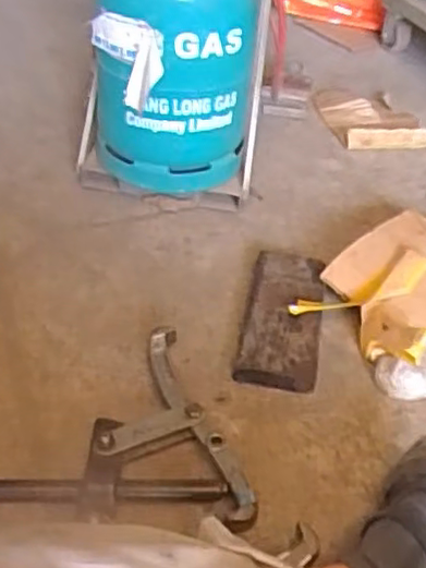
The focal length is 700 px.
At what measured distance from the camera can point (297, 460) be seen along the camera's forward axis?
0.958 m

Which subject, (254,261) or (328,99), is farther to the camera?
(328,99)

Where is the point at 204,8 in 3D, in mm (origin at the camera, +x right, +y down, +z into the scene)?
(-15, -461, 1137)

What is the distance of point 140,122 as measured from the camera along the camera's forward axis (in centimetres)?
126.9

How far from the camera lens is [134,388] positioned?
1030 mm

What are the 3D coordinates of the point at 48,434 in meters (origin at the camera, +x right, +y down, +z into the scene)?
(-0.223, 0.203, 0.973)

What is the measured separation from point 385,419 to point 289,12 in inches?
71.06

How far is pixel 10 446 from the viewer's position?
948mm

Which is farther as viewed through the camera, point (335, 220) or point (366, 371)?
point (335, 220)

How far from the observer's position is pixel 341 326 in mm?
1146

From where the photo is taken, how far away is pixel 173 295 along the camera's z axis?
1.186 meters

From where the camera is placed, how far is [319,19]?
2365 millimetres

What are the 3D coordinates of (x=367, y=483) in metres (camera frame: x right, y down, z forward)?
(0.204, 0.262, 0.935)

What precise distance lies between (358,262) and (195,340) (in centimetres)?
31.8

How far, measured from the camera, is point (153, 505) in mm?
867

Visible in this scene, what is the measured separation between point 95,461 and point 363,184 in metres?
0.933

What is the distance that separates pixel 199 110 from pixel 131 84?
13.1 centimetres

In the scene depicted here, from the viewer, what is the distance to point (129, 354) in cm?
107.8

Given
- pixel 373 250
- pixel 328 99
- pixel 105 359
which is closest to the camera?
pixel 105 359

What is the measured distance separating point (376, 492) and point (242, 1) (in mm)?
781

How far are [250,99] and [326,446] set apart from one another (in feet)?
2.080

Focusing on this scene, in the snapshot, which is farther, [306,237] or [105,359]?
[306,237]

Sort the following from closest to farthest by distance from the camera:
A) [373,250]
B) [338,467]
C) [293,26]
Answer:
1. [338,467]
2. [373,250]
3. [293,26]
